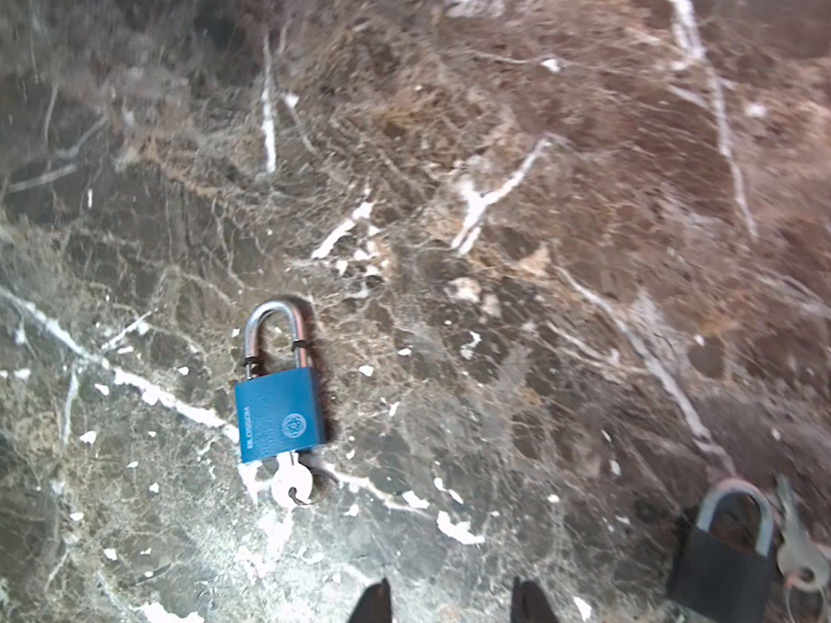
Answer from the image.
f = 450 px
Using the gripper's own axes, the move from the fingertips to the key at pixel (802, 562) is 14.2 cm to the right, 6.2 cm down and 6.0 cm forward.
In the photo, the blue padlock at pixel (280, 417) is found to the left of the gripper.
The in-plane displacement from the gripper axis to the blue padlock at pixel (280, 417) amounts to 7.2 cm to the left and 2.8 cm down.
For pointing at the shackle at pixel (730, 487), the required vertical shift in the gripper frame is down.
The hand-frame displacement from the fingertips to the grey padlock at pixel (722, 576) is 10.6 cm to the right, 6.0 cm down and 5.3 cm forward.
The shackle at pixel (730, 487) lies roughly 14.7 cm from the fingertips.
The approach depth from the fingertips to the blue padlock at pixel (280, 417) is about 10.6 cm.
